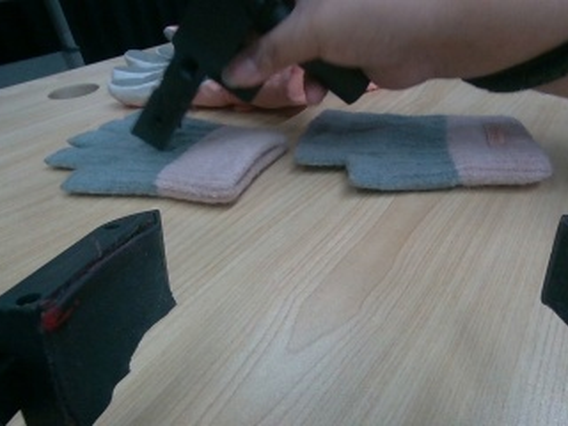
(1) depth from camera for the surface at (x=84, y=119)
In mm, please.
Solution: It's 362 mm away.
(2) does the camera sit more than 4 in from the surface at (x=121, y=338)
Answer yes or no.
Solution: no
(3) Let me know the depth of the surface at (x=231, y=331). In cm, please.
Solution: Close to 15.9 cm.
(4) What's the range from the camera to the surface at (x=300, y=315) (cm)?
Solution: About 16.2 cm from the camera.
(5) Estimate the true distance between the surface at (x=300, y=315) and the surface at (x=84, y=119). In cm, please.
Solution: That's roughly 30.1 cm.
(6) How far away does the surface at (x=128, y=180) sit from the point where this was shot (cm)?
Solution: The depth is 24.6 cm.
